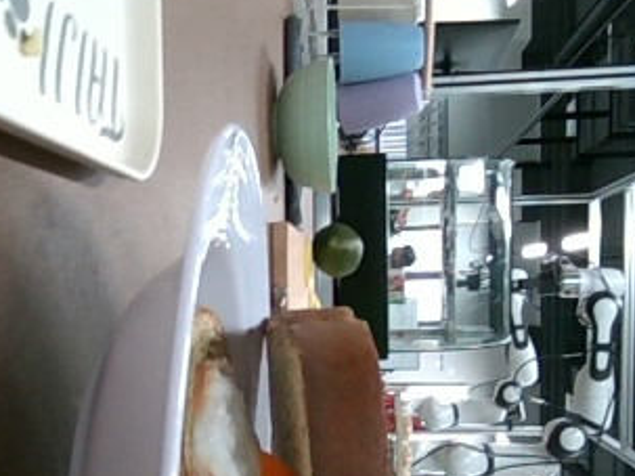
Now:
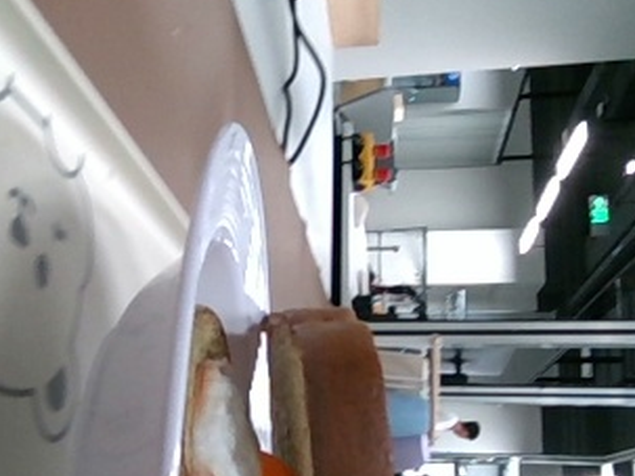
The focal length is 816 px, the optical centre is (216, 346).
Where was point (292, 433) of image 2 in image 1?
moved
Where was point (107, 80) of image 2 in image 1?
out of view
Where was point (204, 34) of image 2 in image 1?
out of view
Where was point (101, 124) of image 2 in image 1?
out of view
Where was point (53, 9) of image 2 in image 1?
out of view
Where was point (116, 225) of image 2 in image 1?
out of view
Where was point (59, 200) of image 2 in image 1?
out of view
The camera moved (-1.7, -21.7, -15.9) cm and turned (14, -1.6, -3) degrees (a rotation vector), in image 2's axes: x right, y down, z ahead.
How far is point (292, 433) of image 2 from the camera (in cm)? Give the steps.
In image 1: it moved, so can't triangulate
Depth ≈ 19.3 cm
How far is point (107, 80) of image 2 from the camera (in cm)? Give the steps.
In image 1: out of view, so can't triangulate
Depth ≈ 31.9 cm
